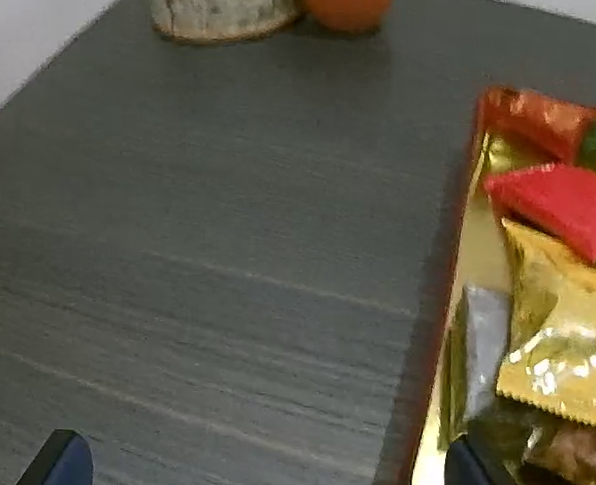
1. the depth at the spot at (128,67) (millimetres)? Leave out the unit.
402
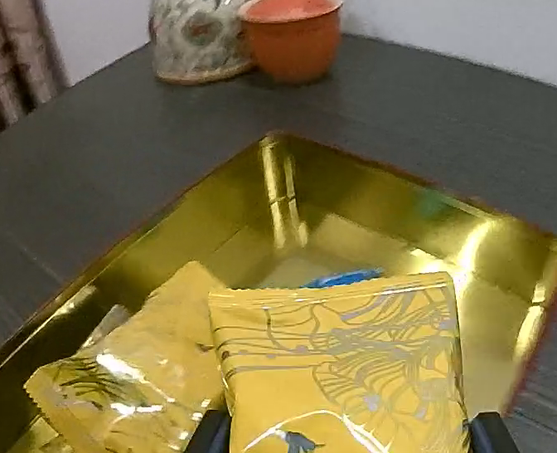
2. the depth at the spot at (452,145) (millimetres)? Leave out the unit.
338
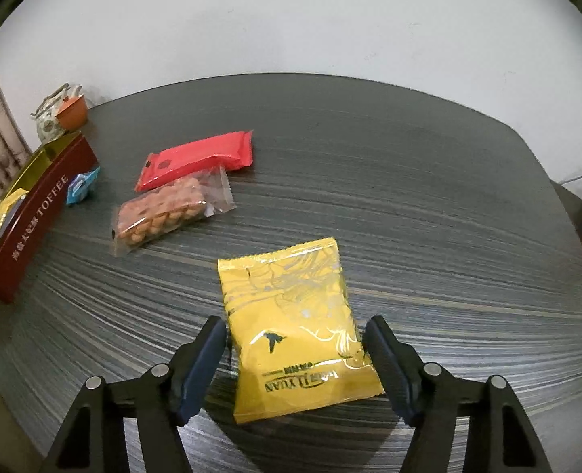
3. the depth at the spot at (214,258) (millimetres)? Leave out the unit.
156
